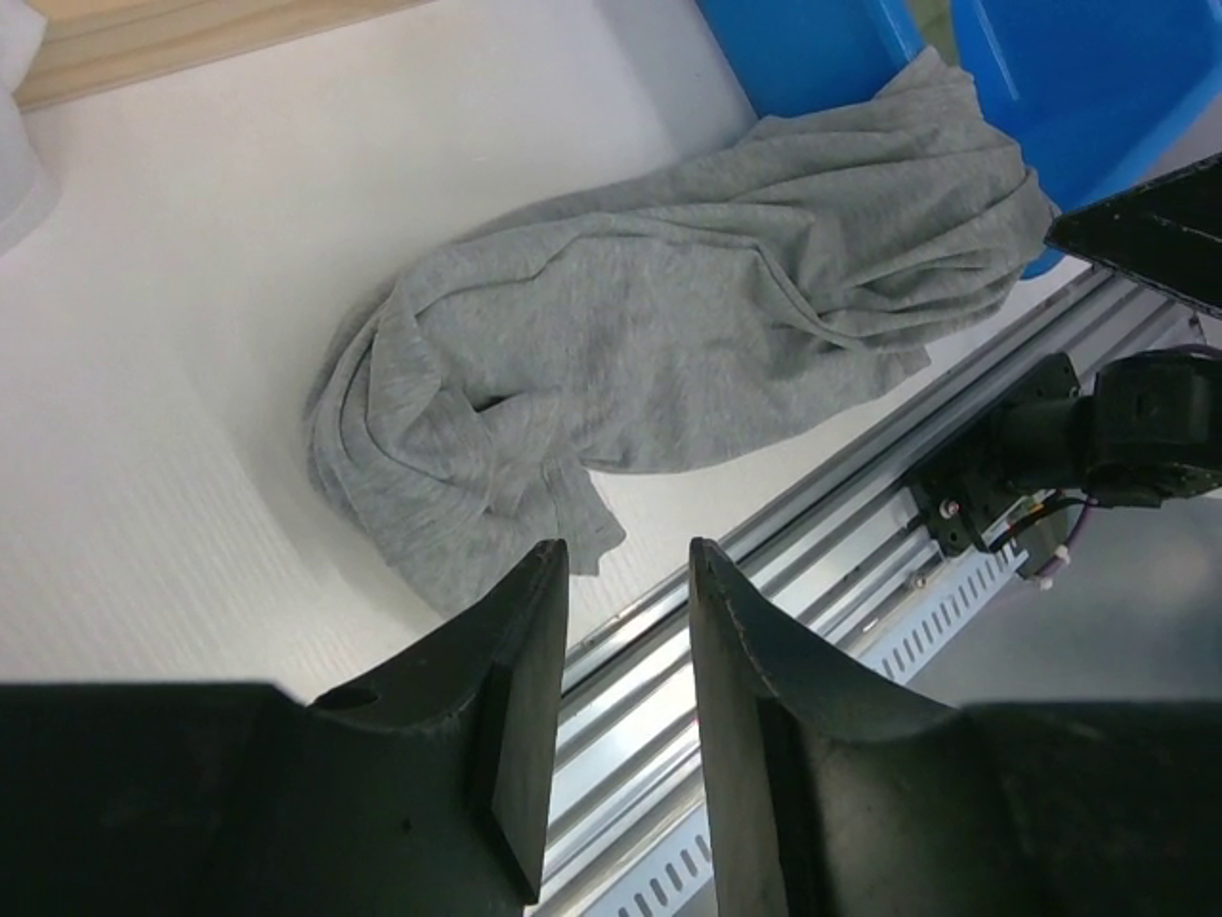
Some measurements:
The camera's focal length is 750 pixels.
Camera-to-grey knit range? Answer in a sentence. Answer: The estimated depth of the grey knit from the camera is 38.0 cm.
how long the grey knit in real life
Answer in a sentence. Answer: The span of the grey knit along its longest direction is 33.0 cm.
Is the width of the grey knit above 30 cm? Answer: no
